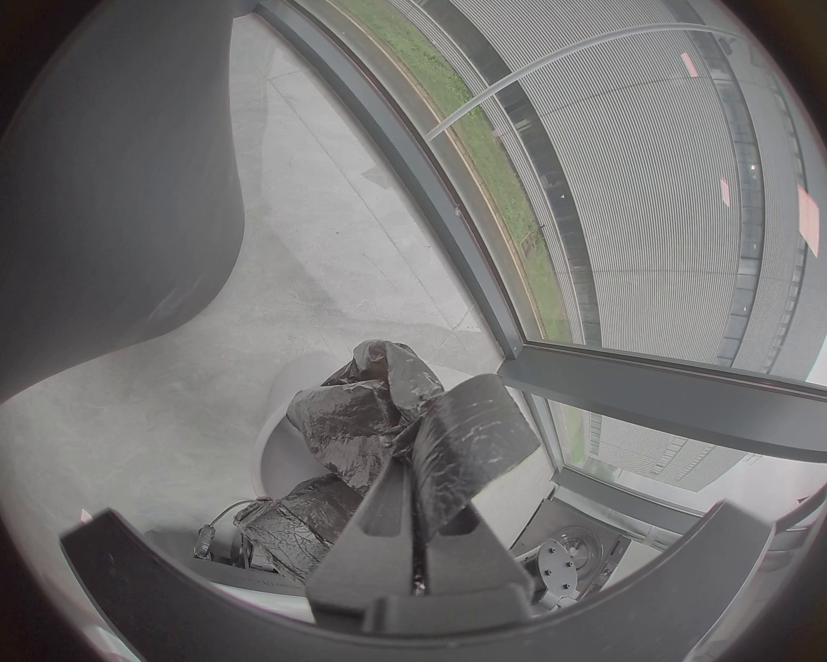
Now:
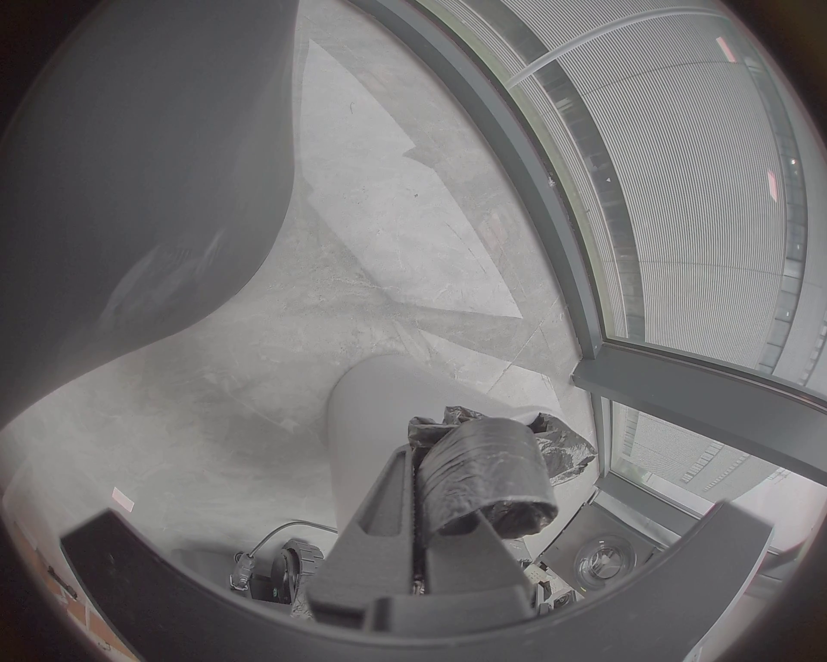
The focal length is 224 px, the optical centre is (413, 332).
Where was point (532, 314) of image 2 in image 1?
[445, 322]
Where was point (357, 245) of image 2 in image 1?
[291, 272]
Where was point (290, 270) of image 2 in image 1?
[243, 291]
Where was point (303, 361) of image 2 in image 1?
[252, 359]
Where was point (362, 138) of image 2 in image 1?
[297, 189]
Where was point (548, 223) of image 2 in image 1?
[455, 246]
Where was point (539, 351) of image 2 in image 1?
[456, 352]
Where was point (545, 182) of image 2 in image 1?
[452, 210]
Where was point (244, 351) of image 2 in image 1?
[209, 351]
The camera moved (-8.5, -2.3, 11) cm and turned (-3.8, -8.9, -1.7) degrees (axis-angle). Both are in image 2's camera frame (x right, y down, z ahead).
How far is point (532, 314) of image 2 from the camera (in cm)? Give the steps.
Same point in image 1: (445, 322)
Lens distortion: too large to triangulate
Depth ≈ 45.6 cm
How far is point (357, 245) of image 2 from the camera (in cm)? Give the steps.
Same point in image 1: (291, 272)
Lens distortion: too large to triangulate
Depth ≈ 28.7 cm
